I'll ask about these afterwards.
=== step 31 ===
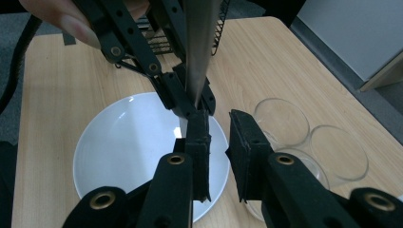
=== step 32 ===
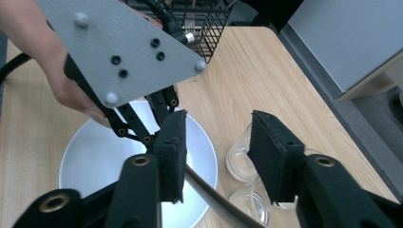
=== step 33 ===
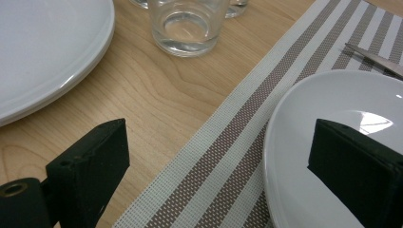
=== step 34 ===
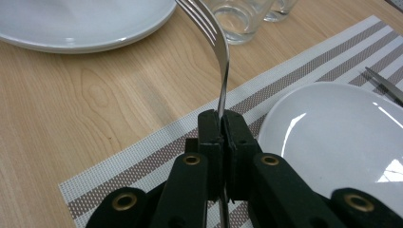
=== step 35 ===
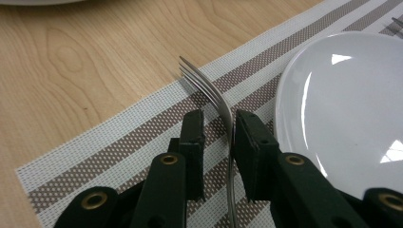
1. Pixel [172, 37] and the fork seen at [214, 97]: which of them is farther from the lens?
Pixel [172, 37].
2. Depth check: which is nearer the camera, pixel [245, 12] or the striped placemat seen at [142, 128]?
The striped placemat seen at [142, 128].
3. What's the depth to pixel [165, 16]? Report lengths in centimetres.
16.7 cm.
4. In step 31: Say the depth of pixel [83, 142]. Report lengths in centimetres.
26.9 cm.
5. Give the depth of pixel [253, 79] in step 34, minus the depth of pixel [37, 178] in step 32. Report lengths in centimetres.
-4.5 cm.
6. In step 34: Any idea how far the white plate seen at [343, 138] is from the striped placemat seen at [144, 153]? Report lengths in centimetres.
18.1 cm.
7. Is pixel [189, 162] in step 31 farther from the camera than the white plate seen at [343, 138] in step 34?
No.
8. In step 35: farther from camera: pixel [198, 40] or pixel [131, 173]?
Pixel [198, 40].
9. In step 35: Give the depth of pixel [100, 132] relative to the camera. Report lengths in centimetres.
11.7 cm.
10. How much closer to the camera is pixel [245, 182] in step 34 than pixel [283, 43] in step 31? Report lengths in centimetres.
44.1 cm.
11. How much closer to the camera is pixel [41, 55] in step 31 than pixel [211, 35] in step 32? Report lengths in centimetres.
8.9 cm.
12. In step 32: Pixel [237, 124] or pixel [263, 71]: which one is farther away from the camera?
Pixel [263, 71].
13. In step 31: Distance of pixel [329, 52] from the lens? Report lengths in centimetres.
151.1 cm.
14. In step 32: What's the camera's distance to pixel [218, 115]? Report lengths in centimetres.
38.1 cm.
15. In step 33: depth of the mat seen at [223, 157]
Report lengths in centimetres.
14.4 cm.
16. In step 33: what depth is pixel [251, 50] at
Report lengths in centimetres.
20.4 cm.
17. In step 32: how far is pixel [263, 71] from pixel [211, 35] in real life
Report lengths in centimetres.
14.7 cm.
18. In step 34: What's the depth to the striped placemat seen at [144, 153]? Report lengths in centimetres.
15.7 cm.
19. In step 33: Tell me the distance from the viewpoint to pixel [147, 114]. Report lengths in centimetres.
15.3 cm.
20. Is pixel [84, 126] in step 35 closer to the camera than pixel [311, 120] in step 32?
Yes.
